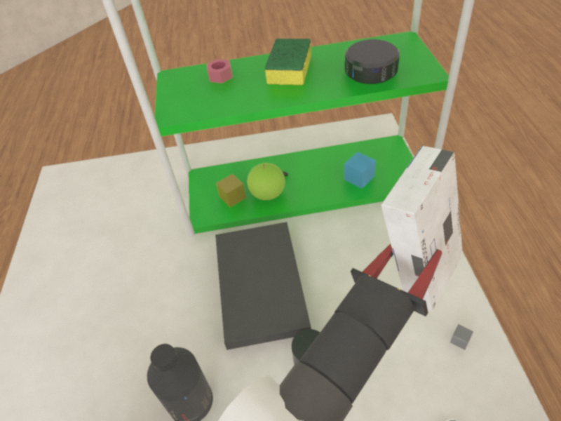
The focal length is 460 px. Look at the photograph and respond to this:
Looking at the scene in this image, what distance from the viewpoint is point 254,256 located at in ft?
2.63

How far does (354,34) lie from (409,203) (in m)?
2.54

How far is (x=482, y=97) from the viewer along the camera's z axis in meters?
2.21

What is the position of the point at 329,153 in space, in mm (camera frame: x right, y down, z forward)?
(105, -121, 980)

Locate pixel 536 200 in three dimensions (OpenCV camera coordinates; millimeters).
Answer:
(966, -38, 1748)

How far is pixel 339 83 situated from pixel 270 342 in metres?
0.42

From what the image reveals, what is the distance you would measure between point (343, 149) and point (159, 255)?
1.435 ft

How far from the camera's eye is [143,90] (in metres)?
0.65

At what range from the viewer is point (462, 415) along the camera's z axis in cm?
62.0

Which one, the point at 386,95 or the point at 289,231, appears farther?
the point at 289,231

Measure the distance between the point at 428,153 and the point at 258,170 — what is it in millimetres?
432

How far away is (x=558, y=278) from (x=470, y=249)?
11.08 inches

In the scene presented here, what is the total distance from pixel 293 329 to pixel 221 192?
31.9 cm

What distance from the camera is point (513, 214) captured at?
5.616ft

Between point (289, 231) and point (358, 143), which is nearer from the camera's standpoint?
point (289, 231)

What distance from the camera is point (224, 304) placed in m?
0.74

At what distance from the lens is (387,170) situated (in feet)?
3.05

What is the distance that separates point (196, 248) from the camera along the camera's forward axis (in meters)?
0.86

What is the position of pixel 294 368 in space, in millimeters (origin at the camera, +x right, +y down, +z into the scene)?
(14, 150, 439)

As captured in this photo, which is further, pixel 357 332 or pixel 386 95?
pixel 386 95

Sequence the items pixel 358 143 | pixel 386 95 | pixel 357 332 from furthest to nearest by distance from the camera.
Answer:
pixel 358 143 > pixel 386 95 > pixel 357 332

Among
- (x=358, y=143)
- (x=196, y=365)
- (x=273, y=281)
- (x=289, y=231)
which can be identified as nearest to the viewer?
(x=196, y=365)

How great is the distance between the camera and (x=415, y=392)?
64.6 centimetres
